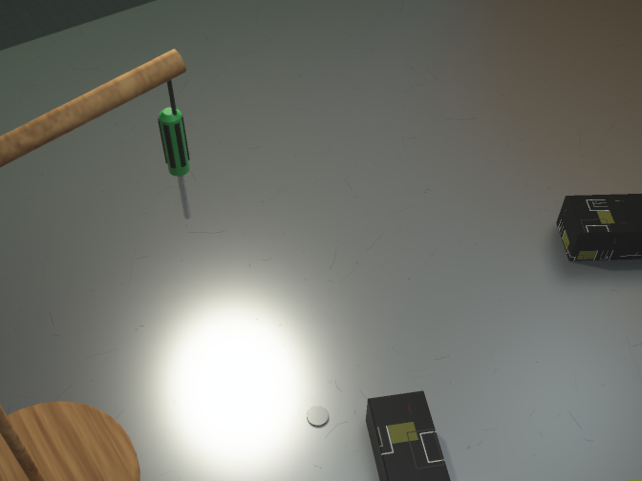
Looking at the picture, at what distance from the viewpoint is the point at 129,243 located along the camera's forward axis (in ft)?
2.550

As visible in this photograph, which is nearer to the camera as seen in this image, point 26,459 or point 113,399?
point 26,459

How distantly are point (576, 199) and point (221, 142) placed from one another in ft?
1.266

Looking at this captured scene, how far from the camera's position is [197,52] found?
0.999 metres

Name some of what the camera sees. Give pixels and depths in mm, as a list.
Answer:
- coin (317, 416): 648 mm
- screwdriver (176, 151): 455 mm

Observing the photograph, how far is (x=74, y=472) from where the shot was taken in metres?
0.599

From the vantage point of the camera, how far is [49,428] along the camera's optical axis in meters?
0.624

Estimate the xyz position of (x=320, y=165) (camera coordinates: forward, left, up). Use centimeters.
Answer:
(85.6, 0.1, 8.2)

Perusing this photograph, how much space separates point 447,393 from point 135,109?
505mm

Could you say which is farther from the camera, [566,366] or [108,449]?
[566,366]

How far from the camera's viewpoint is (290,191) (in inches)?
32.63

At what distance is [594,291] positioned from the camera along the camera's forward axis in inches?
29.19

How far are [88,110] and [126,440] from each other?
31.9 centimetres

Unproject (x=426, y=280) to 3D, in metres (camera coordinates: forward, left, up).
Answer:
(0.749, -0.101, -0.038)

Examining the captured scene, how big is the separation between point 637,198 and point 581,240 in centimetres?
7.7

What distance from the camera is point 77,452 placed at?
24.03 inches

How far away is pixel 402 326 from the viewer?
2.336 ft
